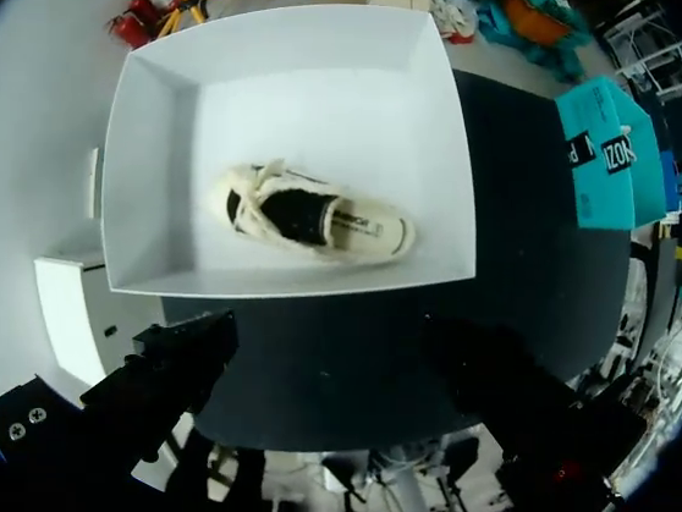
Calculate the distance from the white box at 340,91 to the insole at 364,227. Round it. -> They're about 20 cm apart.
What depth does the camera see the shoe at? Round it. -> Maybe 28 cm.
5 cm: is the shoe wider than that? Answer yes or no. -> Yes
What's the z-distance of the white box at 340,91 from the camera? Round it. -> Depth: 34 cm.
